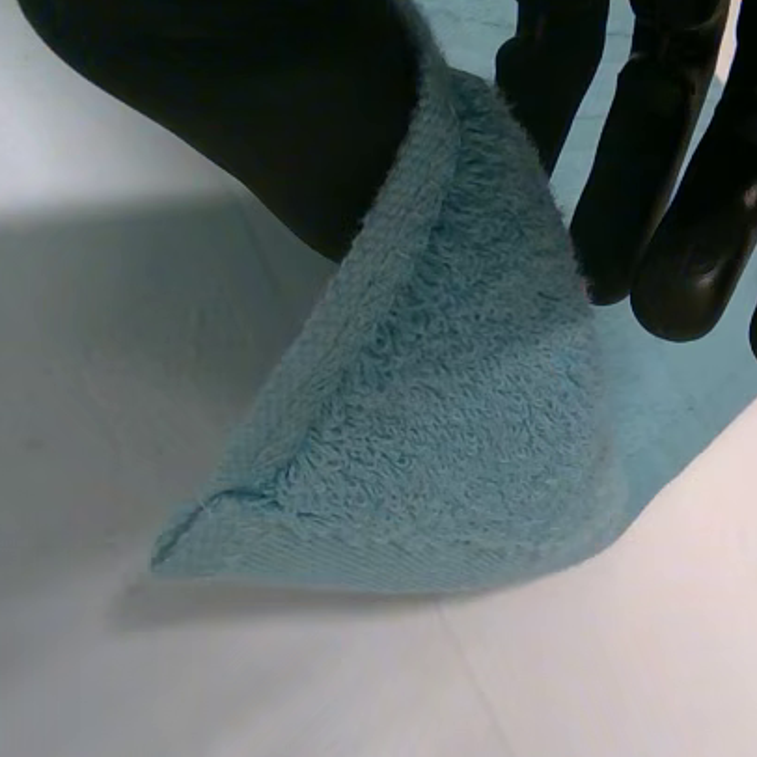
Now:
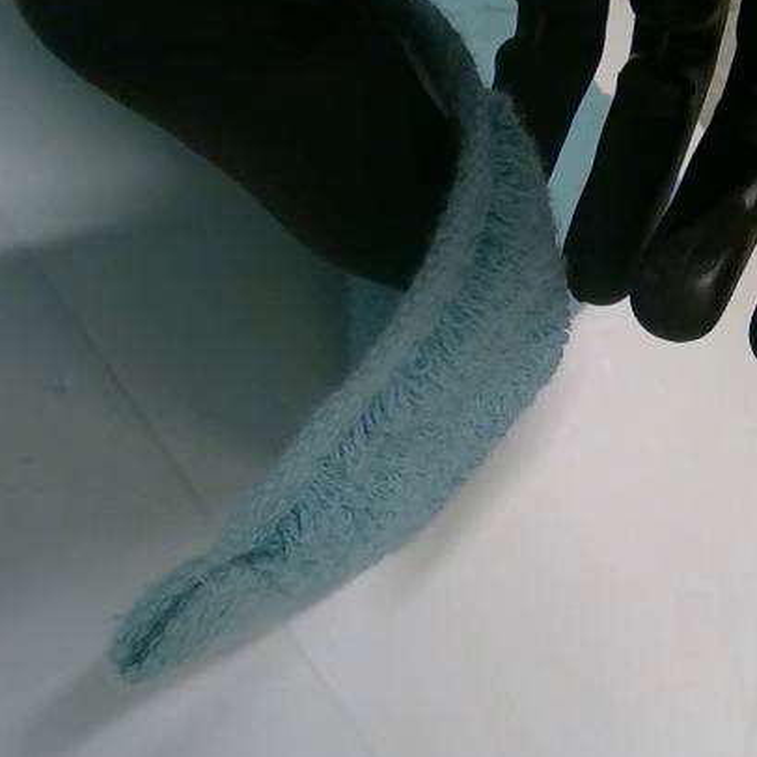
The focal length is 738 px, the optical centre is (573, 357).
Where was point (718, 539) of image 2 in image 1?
out of view
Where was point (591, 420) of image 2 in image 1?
[753, 521]
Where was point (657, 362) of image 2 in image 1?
out of view
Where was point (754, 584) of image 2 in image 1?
out of view
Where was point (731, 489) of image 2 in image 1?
out of view
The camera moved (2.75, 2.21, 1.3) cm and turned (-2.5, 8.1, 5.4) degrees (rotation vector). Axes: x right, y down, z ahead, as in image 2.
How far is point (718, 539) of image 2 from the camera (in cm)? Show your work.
Same point in image 1: out of view, so can't triangulate
Estimated depth ≈ 32.9 cm
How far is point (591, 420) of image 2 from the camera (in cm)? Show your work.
Same point in image 1: (753, 521)
Lens distortion: small
With the camera's turn undone = (753, 521) rotated by (2.5, -8.1, -5.4) degrees = (657, 472)
Disparity in x = 657 - 591 = 66 px
Pixels from centre = 657 - 573 = 84 px
Depth = (focal length × move right - pixels from centre × move ahead) / disparity = (738 × 2.75 - 84 × 1.3) / 66 = (2029.5 - 109.2) / 66 = 1920.3 / 66 = 29.1 cm
